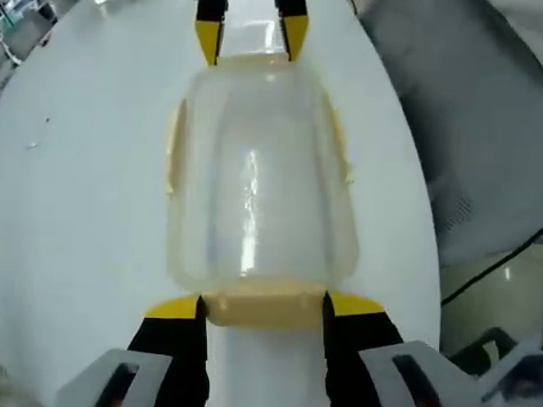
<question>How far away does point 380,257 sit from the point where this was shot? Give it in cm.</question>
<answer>20.7</answer>
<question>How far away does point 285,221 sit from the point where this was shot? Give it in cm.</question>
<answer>19.1</answer>
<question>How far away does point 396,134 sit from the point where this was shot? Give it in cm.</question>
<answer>24.7</answer>
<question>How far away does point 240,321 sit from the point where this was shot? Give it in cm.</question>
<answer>11.5</answer>
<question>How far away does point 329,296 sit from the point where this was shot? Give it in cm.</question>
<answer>10.5</answer>
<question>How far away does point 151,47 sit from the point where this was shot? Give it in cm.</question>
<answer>32.7</answer>
